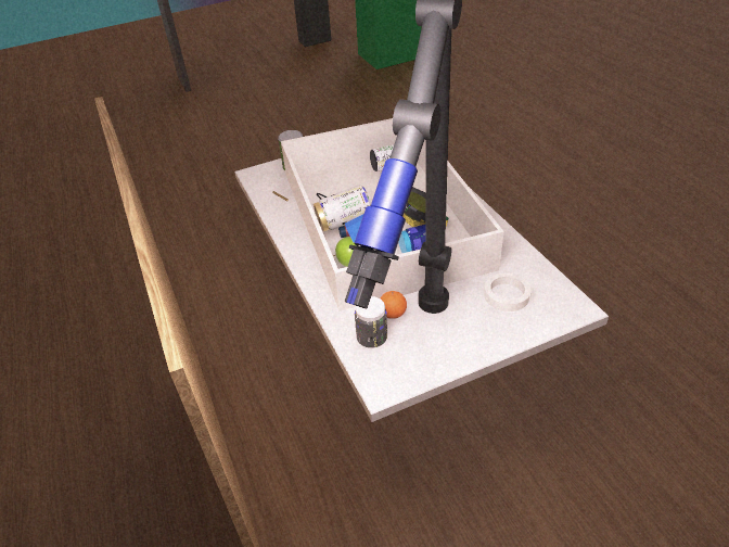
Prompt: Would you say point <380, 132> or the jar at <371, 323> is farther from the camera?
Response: Ranking point <380, 132> and the jar at <371, 323> by depth, the farther comes out as point <380, 132>.

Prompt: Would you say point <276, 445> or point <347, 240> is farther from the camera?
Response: Ranking point <276, 445> and point <347, 240> by depth, the farther comes out as point <276, 445>.

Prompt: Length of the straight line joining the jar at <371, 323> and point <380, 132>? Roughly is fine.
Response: The actual distance between the jar at <371, 323> and point <380, 132> is close to 77 cm.

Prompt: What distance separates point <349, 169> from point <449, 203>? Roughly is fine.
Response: The vector from point <349, 169> to point <449, 203> has a length of 35 cm.

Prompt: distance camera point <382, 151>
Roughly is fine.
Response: The distance between the lens and point <382, 151> is 177 cm.

